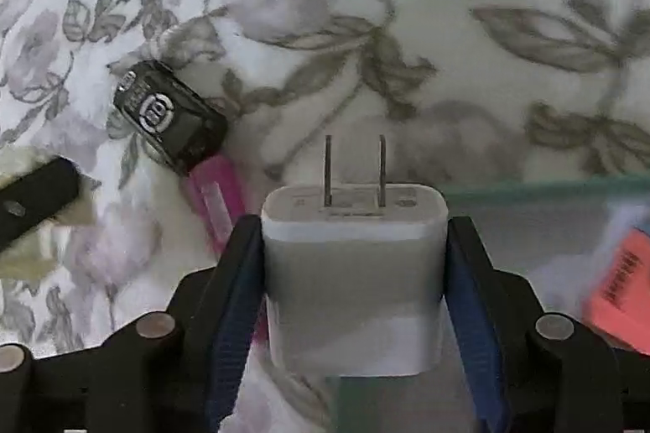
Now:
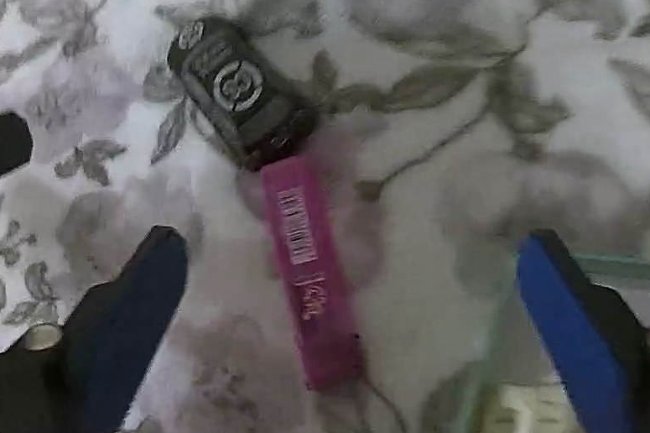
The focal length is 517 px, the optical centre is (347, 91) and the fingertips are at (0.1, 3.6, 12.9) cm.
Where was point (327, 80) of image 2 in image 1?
[234, 90]
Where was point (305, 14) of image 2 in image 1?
[210, 41]
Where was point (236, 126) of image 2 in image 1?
[162, 144]
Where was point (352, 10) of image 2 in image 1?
[243, 27]
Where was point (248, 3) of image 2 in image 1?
[166, 44]
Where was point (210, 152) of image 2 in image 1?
[159, 169]
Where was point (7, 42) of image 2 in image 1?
[5, 120]
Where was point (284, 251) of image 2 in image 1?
[213, 235]
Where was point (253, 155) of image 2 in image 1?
[180, 164]
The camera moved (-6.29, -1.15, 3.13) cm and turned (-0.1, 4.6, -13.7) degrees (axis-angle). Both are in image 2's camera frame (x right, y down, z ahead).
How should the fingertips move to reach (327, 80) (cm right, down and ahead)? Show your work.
Same point in image 1: (234, 90)
Lens distortion: small
Without the rotation = (234, 90) rotated by (0.1, -4.6, 13.7) degrees = (194, 57)
Shift in x = 194 - 327 = -133 px
Pixels from centre = 194 - 347 = -153 px
Depth = (focal length * move right - pixels from centre * move ahead) / shift = (517 * (-6.29) - (-153) * 3.13) / (-133) = (-3251.93 - (-478.89)) / (-133) = -2773.04 / (-133) = 20.8 cm
Right of the camera = (x - centre x) * depth / focal length = (327 - 347) * 20.8 / 517 = -0.8 cm
Down from the camera = (y - centre y) * depth / focal length = (80 - 91) * 20.8 / 517 = -0.4 cm
Offset = (right, down, depth) - fingertips = (-0.8, -0.4, 20.8) - (0.1, 3.6, 12.9) = (-0.9, -4.0, 7.9) cm
Between the fingers? no
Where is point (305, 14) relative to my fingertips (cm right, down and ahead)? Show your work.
Same point in image 1: (210, 41)
Lens distortion: small
Without the rotation = (210, 41) rotated by (0.1, -4.6, 13.7) degrees = (181, 2)
Shift in x = 181 - 305 = -124 px
Pixels from centre = 181 - 347 = -166 px
Depth = (focal length * move right - pixels from centre * move ahead) / shift = (517 * (-6.29) - (-166) * 3.13) / (-124) = (-3251.93 - (-519.58)) / (-124) = -2732.35 / (-124) = 22.0 cm
Right of the camera = (x - centre x) * depth / focal length = (305 - 347) * 22.0 / 517 = -1.8 cm
Down from the camera = (y - centre y) * depth / focal length = (14 - 91) * 22.0 / 517 = -3.3 cm
Offset = (right, down, depth) - fingertips = (-1.8, -3.3, 22.0) - (0.1, 3.6, 12.9) = (-1.9, -6.9, 9.1) cm
Between the fingers? no
